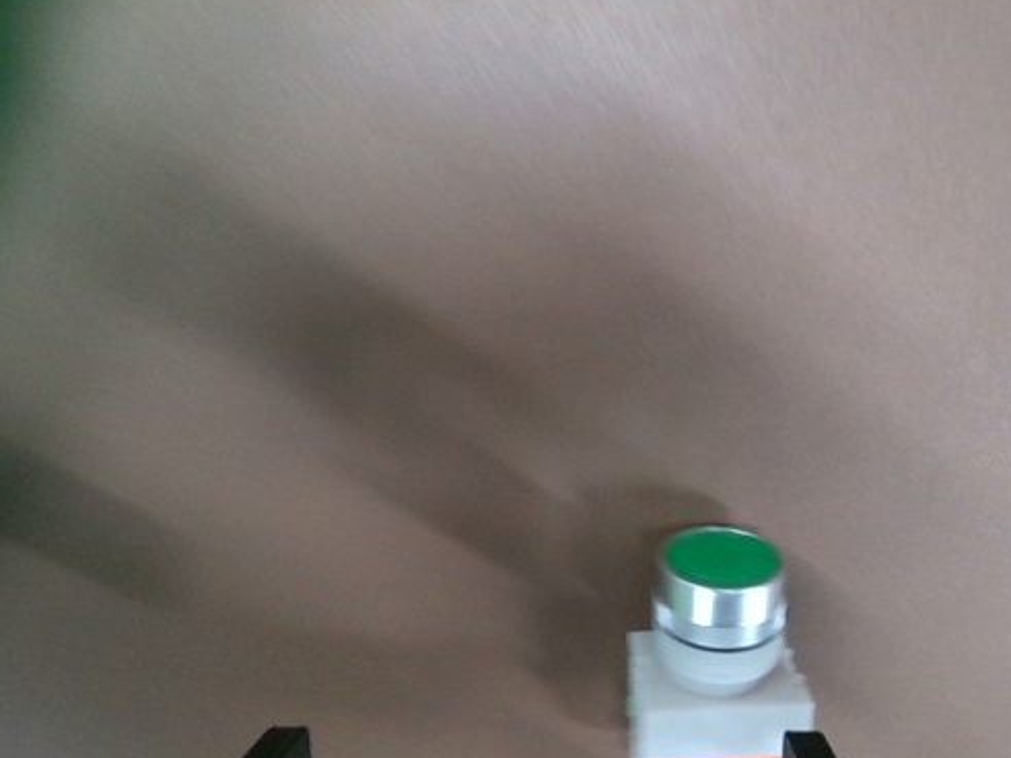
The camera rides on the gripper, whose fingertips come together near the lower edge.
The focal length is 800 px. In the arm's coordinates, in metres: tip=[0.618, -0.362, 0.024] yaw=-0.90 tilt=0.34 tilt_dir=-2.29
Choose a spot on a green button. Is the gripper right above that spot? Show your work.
Green button: at (713, 555)
Going straight down, the gripper lands at: (548, 661)
Offset right in the image ≈ 0.037 m
Offset up in the image ≈ 0.033 m
Image right, in the arm's axes = (cos(yaw), sin(yaw)) = (cos(-0.90), sin(-0.90)) = (0.622, -0.783)
Image up, in the arm's axes = (-sin(yaw), cos(yaw)) = (0.783, 0.622)
Move = offset right × image right + offset up × image up = 0.037 × (0.622, -0.783) + 0.033 × (0.783, 0.622) = (0.049, -0.008) m
Target = tip + move = (0.618, -0.362) + (0.049, -0.008) = (0.667, -0.370) m
Distance to move = √(0.049² + (-0.008)²) = 0.050 m
Lined up (within 0.02 m)? 0.050 ≥ 0.02, so no
